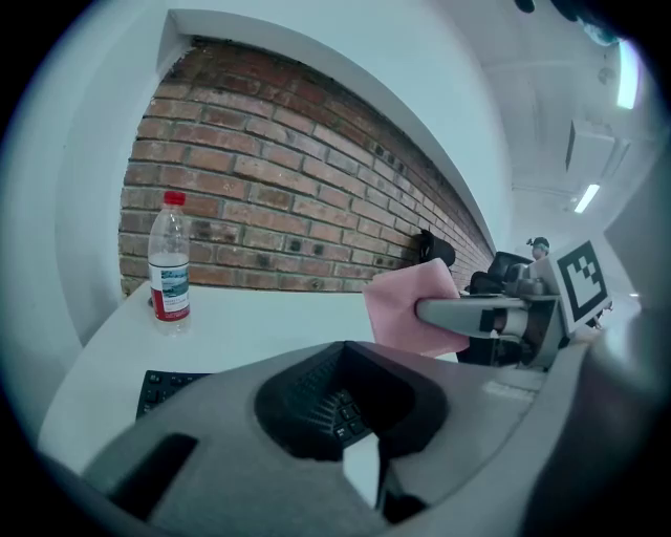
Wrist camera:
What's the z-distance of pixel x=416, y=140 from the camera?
roughly 50 cm
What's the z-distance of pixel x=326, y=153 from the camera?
roughly 42 cm
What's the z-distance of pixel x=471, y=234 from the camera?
roughly 123 cm
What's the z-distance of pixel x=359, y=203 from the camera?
roughly 53 cm
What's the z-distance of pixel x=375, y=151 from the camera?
roughly 50 cm
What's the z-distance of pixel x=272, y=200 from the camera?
roughly 39 cm
